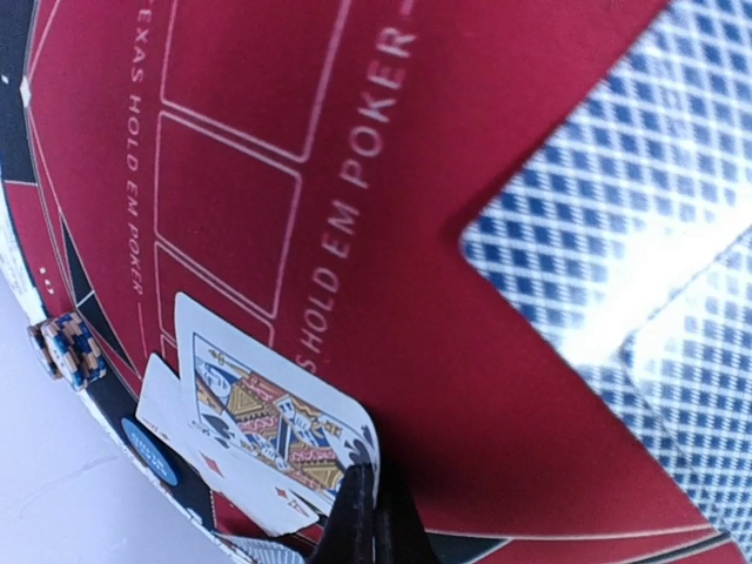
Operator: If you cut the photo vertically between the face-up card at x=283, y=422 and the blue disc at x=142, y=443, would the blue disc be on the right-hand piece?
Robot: no
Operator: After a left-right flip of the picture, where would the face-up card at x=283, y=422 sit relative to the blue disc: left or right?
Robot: left
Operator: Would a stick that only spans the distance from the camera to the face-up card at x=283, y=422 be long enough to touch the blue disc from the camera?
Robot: no
